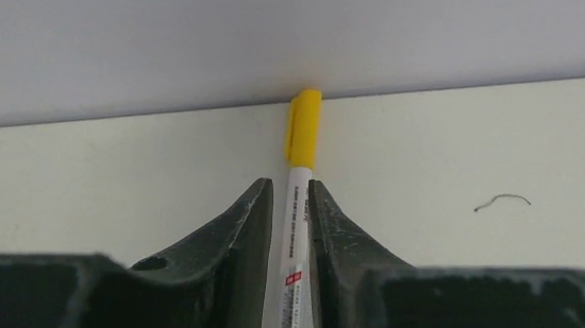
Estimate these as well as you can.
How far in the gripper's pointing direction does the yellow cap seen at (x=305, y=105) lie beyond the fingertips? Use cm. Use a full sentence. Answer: In the gripper's forward direction, the gap from the tips to the yellow cap seen at (x=305, y=105) measures 6.4cm.
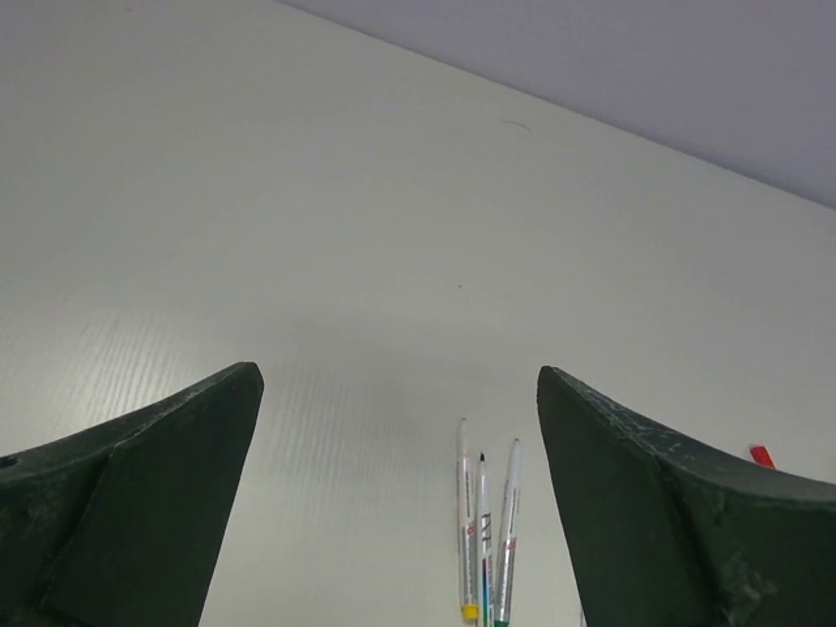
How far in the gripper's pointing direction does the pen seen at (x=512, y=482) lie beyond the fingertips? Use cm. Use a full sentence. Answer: In the gripper's forward direction, the gap from the tips to the pen seen at (x=512, y=482) measures 6.6cm.
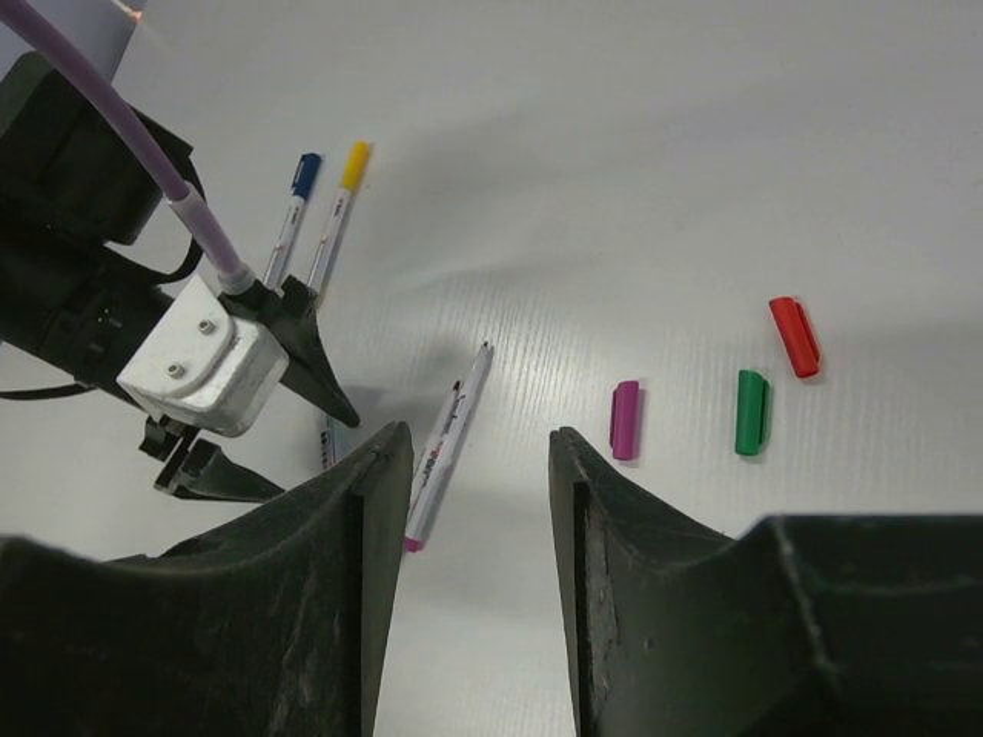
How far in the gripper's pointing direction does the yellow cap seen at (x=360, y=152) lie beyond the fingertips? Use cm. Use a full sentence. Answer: In the gripper's forward direction, the gap from the tips to the yellow cap seen at (x=360, y=152) measures 34.5cm.
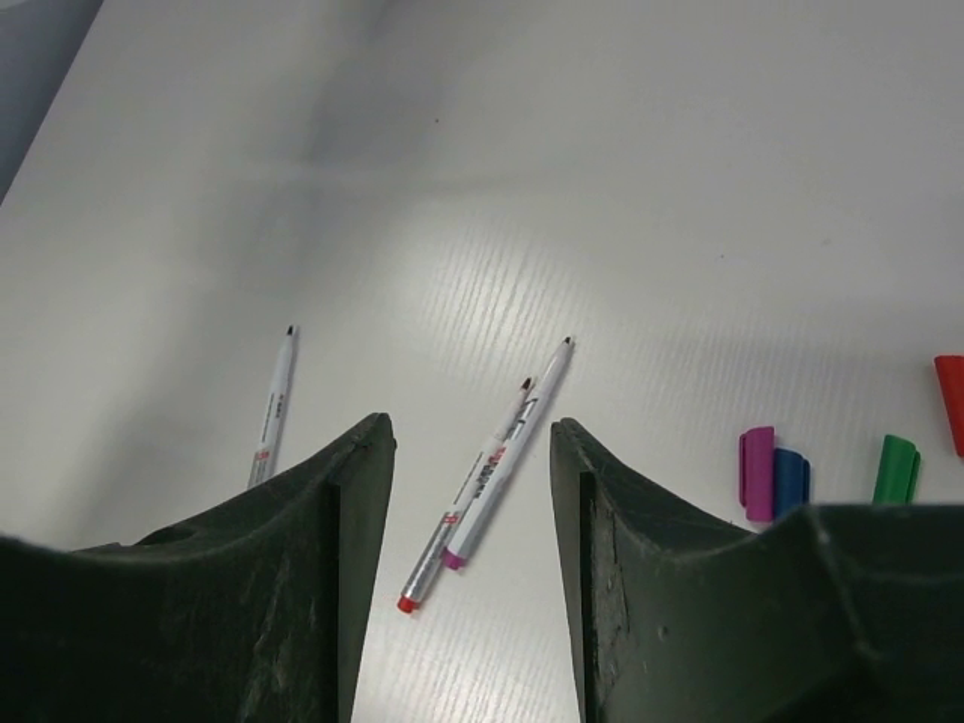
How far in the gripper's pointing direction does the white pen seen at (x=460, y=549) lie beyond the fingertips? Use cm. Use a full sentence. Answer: In the gripper's forward direction, the gap from the tips to the white pen seen at (x=460, y=549) measures 3.1cm.
